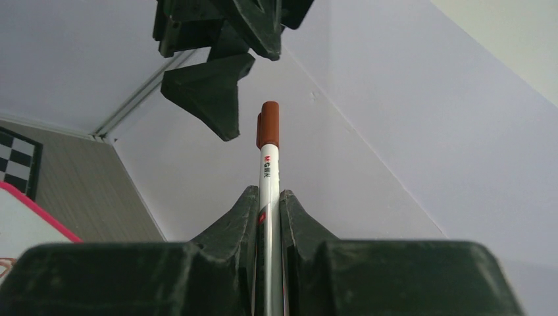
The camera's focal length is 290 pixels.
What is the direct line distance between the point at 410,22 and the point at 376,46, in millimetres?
Best guess: 100mm.
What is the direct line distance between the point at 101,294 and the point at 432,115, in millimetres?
Best guess: 766mm.
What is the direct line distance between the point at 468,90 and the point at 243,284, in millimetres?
Best guess: 774mm.
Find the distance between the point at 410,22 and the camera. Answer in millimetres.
719mm from the camera.
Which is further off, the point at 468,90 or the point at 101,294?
That's the point at 468,90.
